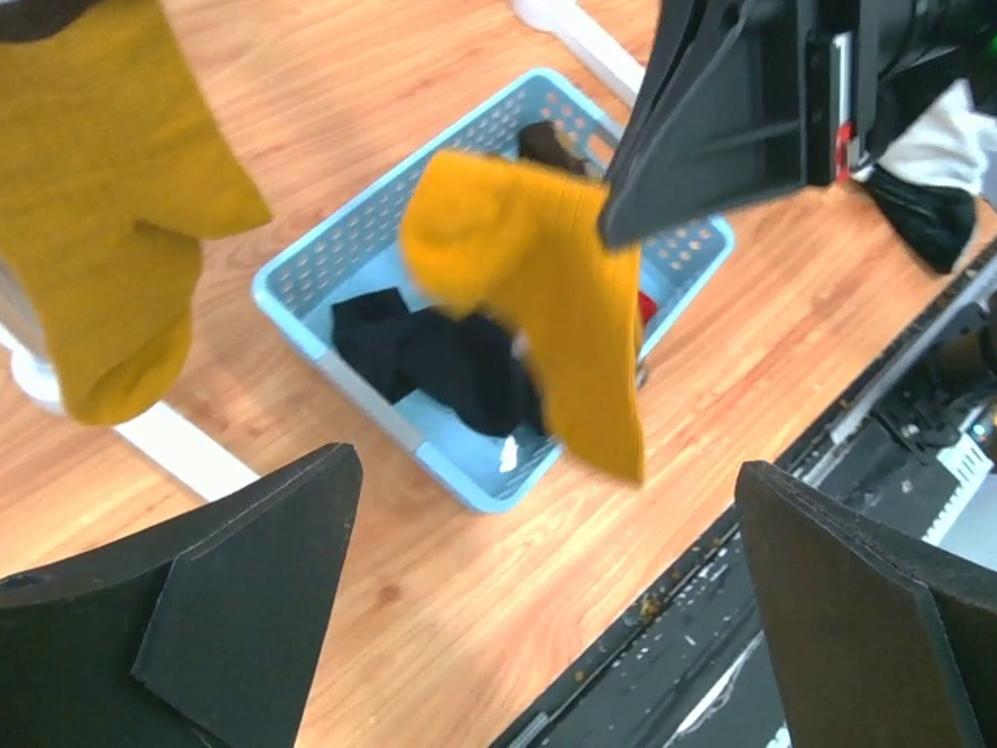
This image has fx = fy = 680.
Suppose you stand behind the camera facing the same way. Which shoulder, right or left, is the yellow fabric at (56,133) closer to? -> left
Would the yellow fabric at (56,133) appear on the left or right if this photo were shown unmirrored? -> left
